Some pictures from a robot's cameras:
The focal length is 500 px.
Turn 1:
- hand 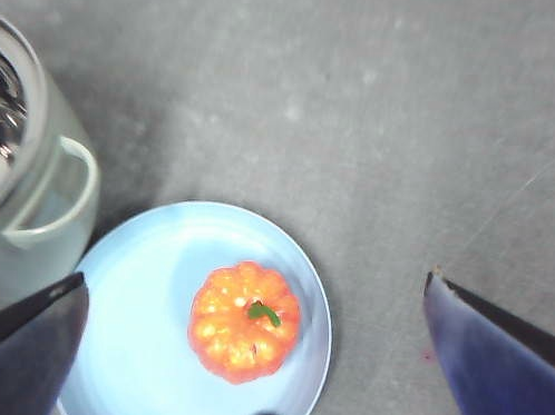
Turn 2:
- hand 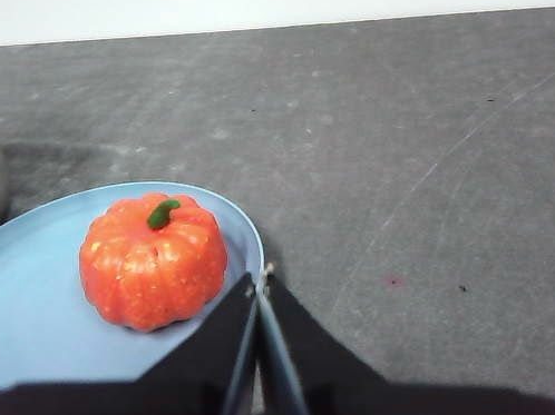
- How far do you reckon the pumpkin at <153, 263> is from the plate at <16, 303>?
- 11.8 centimeters
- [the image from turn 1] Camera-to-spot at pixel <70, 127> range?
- 32.5 centimeters
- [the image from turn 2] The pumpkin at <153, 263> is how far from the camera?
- 25.5 centimeters
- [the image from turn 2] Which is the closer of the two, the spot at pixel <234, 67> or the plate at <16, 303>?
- The plate at <16, 303>
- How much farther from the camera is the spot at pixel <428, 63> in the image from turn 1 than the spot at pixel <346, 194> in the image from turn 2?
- 13.8 centimeters
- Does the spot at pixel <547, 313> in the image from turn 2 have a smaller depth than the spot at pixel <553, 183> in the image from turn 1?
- Yes
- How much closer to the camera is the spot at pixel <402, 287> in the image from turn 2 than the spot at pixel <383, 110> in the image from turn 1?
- 19.1 centimeters
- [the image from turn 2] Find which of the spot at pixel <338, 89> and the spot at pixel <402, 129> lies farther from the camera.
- The spot at pixel <338, 89>
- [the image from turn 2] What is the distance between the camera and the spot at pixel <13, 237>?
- 34.3 centimeters
